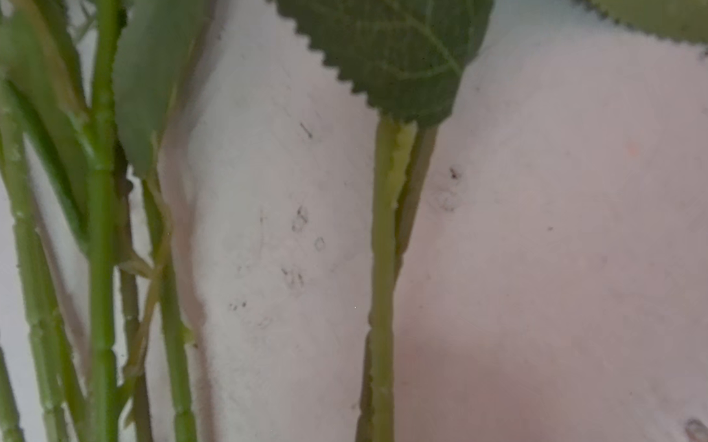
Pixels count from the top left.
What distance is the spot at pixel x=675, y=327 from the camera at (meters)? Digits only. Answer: 0.083
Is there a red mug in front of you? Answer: No, there isn't.
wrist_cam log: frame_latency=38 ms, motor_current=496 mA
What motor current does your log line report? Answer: 496 mA
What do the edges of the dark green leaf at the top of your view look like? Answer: They are jagged, with small saw-like teeth.
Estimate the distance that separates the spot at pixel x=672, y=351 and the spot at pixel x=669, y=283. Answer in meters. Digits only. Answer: 0.013
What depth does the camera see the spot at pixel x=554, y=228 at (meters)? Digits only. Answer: 0.094
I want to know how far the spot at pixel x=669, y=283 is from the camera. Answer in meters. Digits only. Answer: 0.084
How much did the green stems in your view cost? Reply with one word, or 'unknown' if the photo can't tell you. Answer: Unknown
